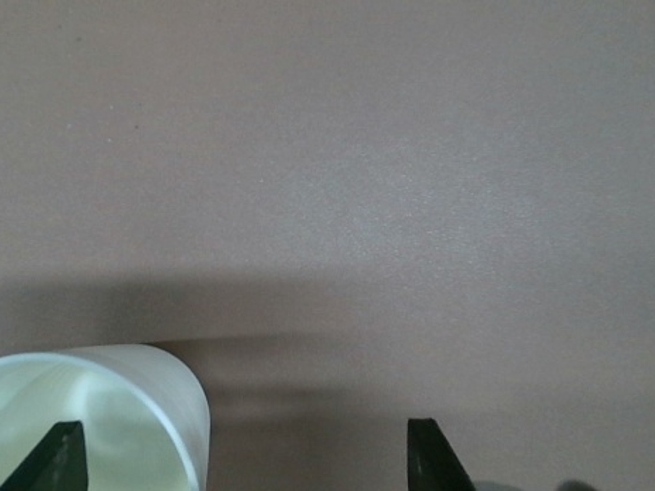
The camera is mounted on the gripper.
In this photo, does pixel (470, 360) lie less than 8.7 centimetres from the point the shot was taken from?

No.

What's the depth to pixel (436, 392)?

In camera coordinates, pixel (436, 392) has a depth of 20.7 centimetres.

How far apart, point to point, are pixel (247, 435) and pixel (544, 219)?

Pixel (247, 435) and pixel (544, 219) sit about 13.7 centimetres from each other.

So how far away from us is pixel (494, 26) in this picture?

Pixel (494, 26) has a depth from the camera of 21.2 centimetres.

